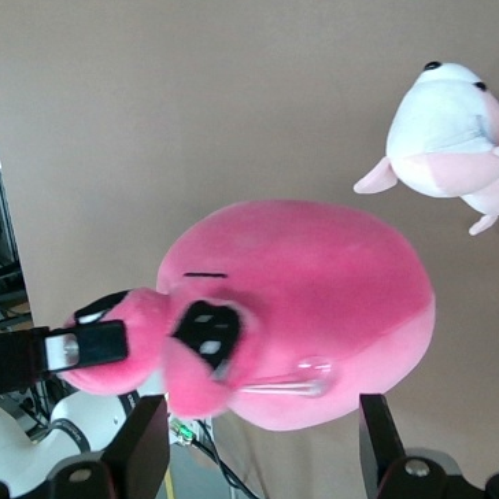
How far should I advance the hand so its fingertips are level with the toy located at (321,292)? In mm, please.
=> Approx. 100 mm.
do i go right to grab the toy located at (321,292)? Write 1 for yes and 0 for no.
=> 1
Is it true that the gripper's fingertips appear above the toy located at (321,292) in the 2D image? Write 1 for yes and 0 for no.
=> 0.
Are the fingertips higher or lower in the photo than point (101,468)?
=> Higher.
